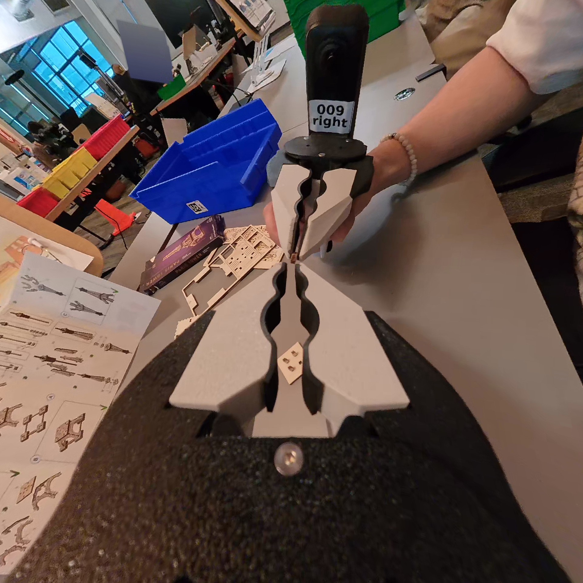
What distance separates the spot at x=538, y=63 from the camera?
9.7 in.
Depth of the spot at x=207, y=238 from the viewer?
17.7 in.
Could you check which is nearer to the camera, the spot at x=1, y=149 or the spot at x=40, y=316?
The spot at x=40, y=316.
